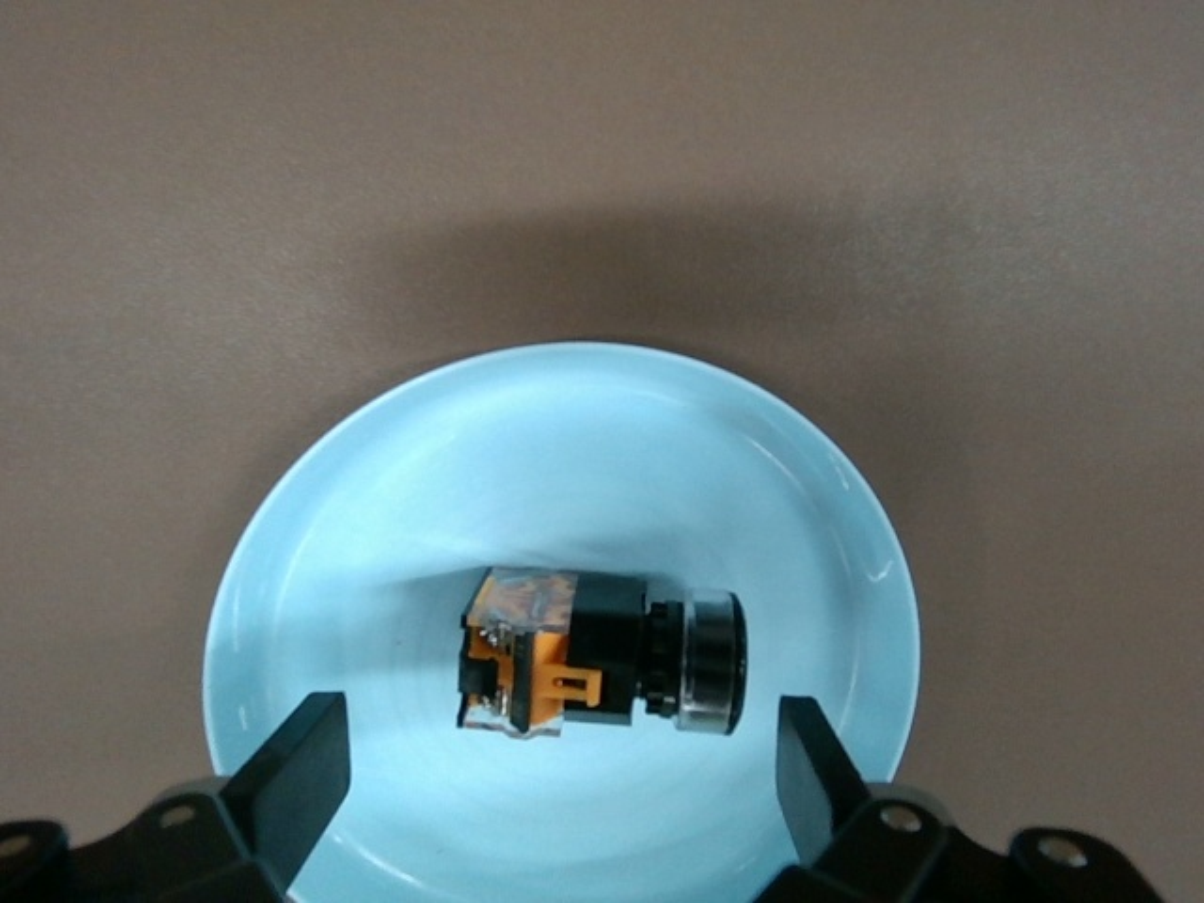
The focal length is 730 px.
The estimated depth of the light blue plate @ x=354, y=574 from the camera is 18.8 cm.
